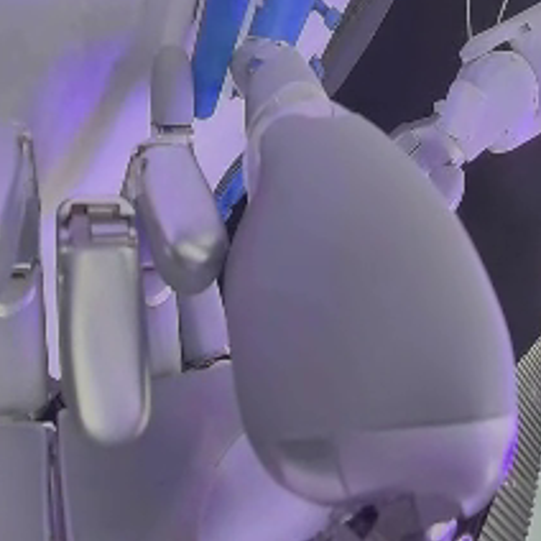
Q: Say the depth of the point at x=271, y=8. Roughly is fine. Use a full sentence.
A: The camera's distance to the point at x=271, y=8 comes out to 12 centimetres.
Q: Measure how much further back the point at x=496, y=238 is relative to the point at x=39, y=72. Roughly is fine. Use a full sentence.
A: The point at x=496, y=238 is more remote from the camera than the point at x=39, y=72 by 94 centimetres.
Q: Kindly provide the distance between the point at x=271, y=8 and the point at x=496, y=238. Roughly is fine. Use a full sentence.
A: Between the point at x=271, y=8 and the point at x=496, y=238, the distance is 117 centimetres.
